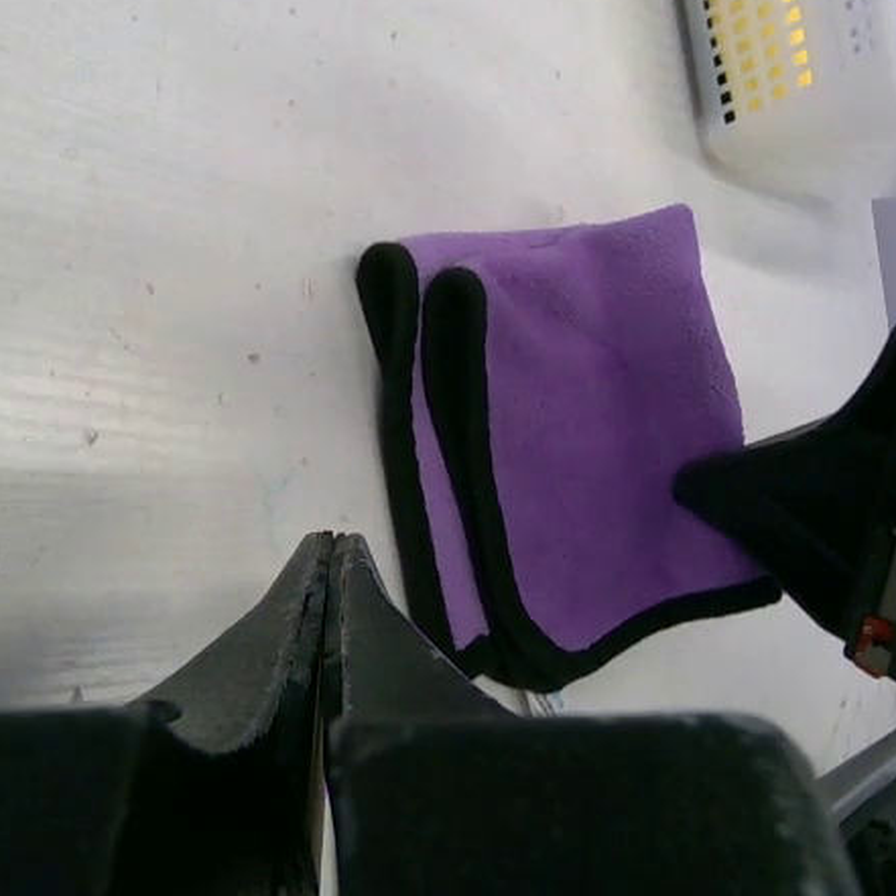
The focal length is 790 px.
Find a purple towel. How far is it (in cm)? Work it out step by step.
Position in the image: (555, 368)
Endpoints: (523, 231), (605, 660)
Apparent size = √((605 − 523)² + (660 − 231)²) = 437 px
Physical size ≈ 15.6 cm
Distance = focal length × physical size ÷ apparent size = 790 × 15.6 ÷ 437 = 28.2 cm
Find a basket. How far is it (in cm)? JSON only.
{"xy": [844, 43], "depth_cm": 35.3}
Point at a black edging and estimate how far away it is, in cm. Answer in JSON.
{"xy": [527, 657], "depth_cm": 25.2}
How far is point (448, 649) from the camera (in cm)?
23.5
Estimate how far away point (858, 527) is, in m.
0.226
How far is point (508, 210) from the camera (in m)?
0.300
